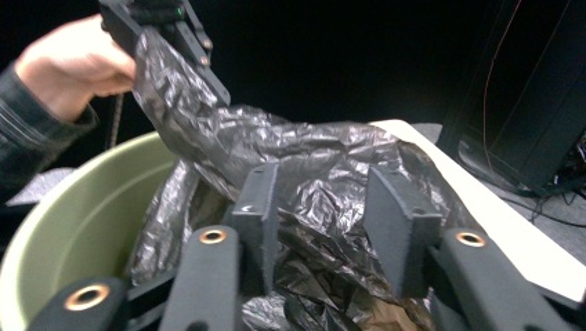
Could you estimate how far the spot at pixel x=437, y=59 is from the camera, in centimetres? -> 141.3 centimetres
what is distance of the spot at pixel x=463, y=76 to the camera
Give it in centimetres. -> 142.3 centimetres
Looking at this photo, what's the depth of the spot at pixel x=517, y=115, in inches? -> 54.3 inches
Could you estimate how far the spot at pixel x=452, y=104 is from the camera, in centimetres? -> 150.9 centimetres
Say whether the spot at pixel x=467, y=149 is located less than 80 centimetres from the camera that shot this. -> no
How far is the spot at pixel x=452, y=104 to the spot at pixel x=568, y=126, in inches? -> 18.1 inches
